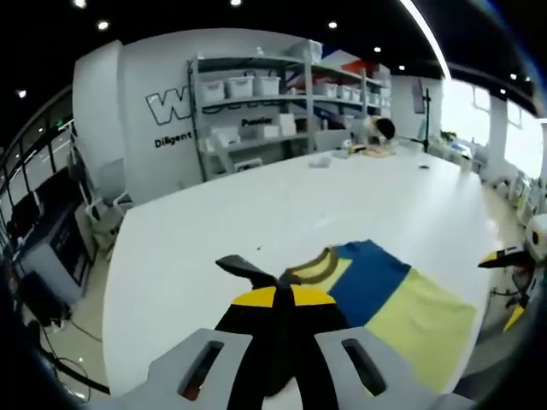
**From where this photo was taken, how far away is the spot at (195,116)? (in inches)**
~79.1 in

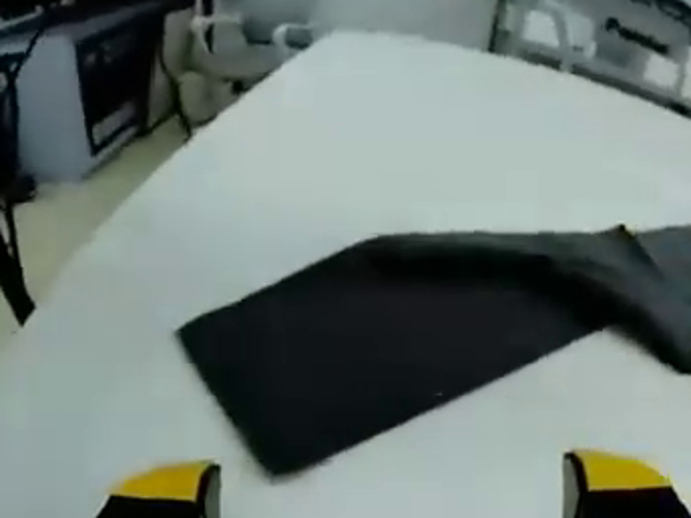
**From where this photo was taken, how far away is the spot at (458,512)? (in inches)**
~5.2 in

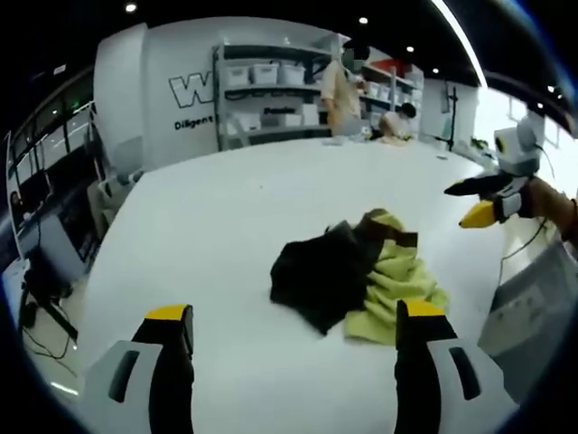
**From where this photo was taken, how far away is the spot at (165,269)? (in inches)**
~10.4 in

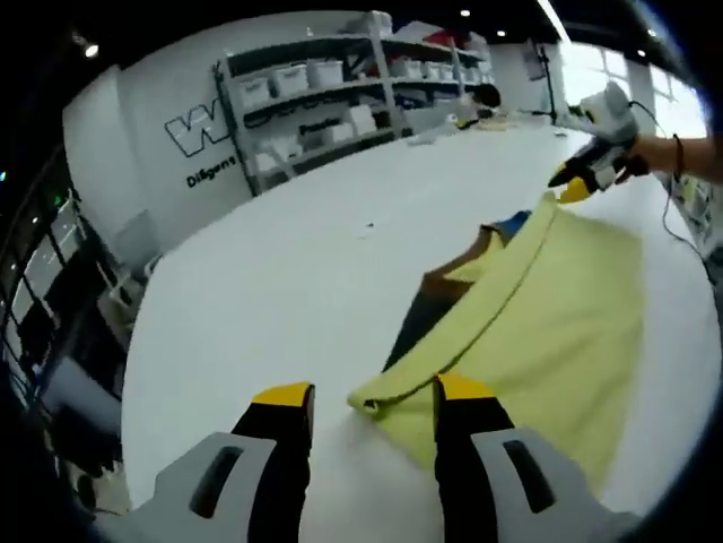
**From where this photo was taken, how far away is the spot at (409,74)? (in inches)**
~81.8 in

